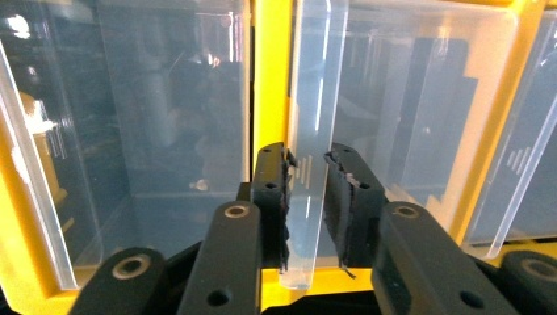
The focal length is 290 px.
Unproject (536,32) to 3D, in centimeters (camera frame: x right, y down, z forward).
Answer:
(9.7, -4.7, 10.7)

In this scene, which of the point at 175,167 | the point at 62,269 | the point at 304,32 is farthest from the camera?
the point at 175,167

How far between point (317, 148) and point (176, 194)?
13.4cm

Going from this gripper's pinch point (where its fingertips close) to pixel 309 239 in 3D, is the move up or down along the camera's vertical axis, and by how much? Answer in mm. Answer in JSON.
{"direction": "down", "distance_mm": 25}

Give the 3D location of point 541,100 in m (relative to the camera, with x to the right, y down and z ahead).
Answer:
(0.106, -0.023, 0.114)

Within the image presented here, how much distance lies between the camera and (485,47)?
0.115 m

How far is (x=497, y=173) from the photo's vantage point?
0.128 metres

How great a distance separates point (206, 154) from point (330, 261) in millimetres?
105

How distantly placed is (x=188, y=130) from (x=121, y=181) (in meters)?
0.052

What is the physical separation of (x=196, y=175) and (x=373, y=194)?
14.2 cm

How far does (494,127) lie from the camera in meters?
0.121

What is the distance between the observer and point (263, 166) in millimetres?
83

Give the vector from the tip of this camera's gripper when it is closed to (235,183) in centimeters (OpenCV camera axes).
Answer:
(-3.9, 1.0, 8.4)

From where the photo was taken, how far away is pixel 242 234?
63 mm

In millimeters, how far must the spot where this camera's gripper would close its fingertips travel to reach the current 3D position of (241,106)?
86

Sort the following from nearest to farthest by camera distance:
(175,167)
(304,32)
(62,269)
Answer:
(304,32) → (62,269) → (175,167)

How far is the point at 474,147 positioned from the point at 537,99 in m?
0.028

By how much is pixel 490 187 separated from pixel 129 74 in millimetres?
200

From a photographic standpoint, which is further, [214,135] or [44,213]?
[214,135]

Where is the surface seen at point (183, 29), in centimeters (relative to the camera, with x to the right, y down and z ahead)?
(-5.5, -7.4, 16.4)

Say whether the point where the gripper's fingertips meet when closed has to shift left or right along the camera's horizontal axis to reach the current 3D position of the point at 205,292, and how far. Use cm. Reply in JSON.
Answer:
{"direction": "left", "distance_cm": 2.2}

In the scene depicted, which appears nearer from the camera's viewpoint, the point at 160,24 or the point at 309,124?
the point at 309,124

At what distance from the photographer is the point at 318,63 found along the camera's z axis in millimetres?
97

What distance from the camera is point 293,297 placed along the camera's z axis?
0.444 feet

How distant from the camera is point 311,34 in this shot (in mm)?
95

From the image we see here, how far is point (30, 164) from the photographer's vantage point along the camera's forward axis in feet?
0.336

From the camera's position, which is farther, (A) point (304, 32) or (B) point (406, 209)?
(A) point (304, 32)
